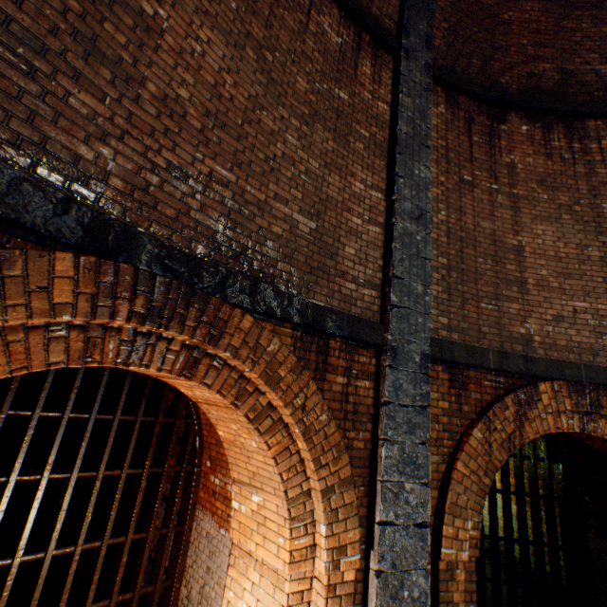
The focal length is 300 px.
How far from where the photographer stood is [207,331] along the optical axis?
2412 mm

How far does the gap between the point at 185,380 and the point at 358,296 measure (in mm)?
2189

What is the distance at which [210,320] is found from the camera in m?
2.43

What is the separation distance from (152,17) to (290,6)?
2.30m

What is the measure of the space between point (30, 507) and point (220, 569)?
2495 millimetres

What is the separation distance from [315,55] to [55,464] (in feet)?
55.1

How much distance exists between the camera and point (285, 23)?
12.4ft

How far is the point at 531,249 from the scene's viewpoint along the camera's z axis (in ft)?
16.1

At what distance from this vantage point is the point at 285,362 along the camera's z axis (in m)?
2.84

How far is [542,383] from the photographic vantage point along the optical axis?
4.12 meters

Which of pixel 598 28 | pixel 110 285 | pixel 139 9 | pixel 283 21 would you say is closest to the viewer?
pixel 110 285

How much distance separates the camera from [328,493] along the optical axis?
2.87 m

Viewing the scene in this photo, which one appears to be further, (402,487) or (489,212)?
(489,212)

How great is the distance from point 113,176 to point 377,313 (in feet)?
9.79

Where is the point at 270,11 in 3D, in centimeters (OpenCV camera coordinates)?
(-39, -347, 361)

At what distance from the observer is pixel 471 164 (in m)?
5.21

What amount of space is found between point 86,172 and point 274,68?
2.63 metres

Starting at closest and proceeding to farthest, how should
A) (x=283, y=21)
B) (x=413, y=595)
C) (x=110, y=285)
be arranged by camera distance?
(x=110, y=285) < (x=413, y=595) < (x=283, y=21)

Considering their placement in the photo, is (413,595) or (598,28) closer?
(413,595)

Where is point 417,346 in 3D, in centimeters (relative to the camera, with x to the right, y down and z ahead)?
(140, 53, 371)

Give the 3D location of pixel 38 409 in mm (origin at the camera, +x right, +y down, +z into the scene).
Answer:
(-3240, 1292, 3709)

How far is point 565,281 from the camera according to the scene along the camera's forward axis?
4781mm

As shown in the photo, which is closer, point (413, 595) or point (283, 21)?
point (413, 595)
